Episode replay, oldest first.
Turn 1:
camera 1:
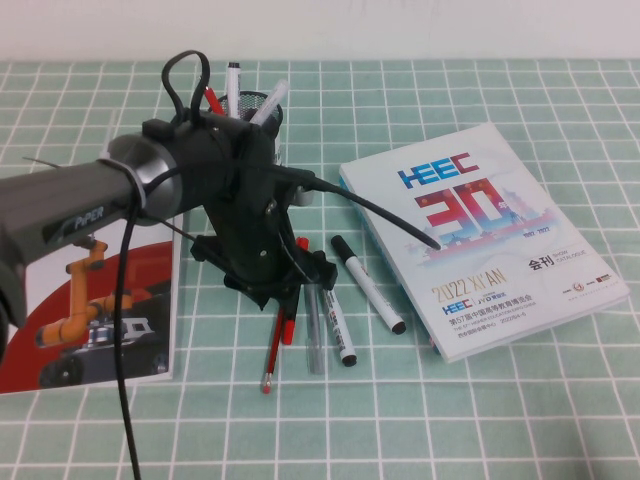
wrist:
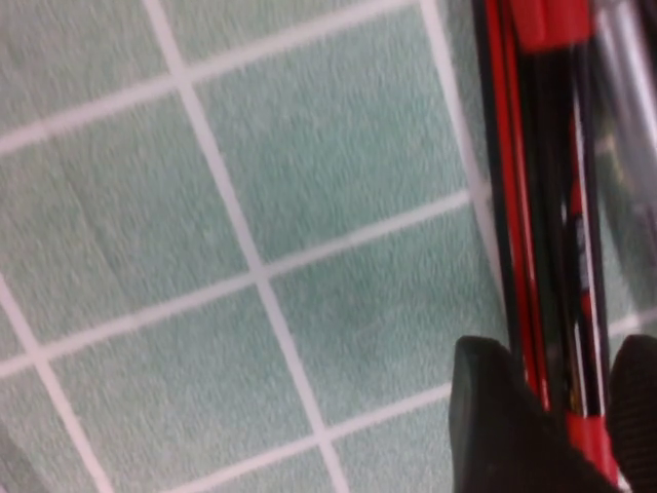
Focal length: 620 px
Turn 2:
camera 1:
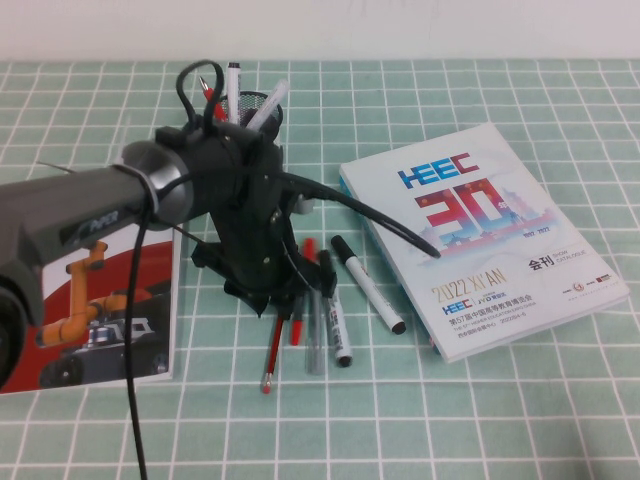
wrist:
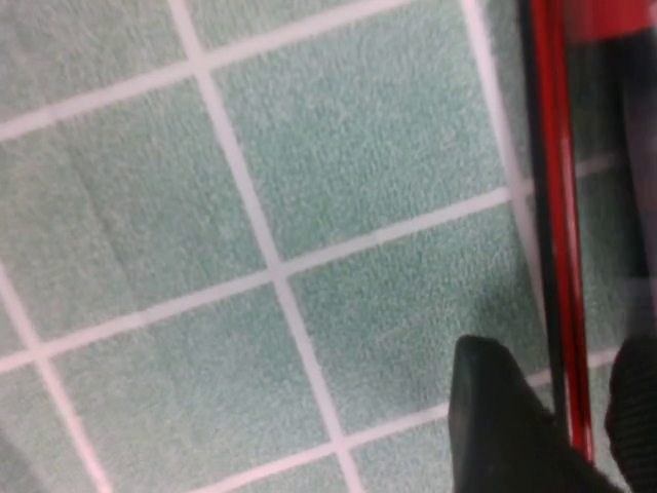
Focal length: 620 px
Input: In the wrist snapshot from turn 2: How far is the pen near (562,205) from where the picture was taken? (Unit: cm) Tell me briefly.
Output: Looks like 11.2 cm.
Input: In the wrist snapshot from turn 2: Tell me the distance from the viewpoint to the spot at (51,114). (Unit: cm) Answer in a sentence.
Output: The spot at (51,114) sits about 10.2 cm away.
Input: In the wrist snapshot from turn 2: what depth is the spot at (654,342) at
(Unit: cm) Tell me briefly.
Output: 10.9 cm, roughly.
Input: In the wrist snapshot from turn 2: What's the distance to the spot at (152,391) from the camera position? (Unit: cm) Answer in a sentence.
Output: The spot at (152,391) sits about 11.5 cm away.
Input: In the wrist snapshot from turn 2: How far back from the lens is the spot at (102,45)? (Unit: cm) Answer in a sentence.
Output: I'd say 10.0 cm.
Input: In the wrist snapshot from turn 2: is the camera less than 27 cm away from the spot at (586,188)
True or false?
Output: True.
